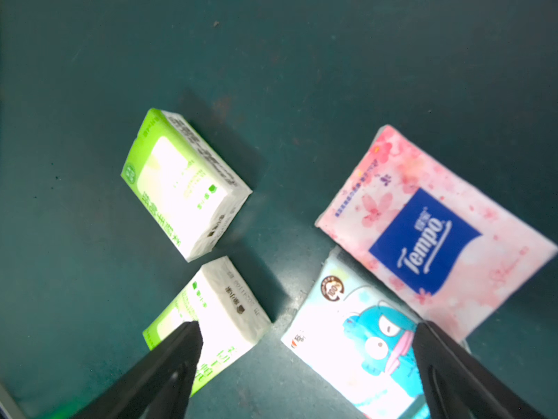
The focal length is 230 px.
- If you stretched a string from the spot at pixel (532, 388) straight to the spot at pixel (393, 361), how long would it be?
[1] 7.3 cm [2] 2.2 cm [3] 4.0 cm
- 1
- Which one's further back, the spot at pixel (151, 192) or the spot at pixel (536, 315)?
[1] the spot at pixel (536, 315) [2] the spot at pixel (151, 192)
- 2
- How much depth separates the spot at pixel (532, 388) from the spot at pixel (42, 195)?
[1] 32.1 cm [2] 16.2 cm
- 2
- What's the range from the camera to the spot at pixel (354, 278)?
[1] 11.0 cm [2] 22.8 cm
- 1
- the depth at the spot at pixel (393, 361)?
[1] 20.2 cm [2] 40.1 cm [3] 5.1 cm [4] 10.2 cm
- 4
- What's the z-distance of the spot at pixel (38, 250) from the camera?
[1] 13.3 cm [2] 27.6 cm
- 2
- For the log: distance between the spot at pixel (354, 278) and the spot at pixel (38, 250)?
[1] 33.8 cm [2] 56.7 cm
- 1
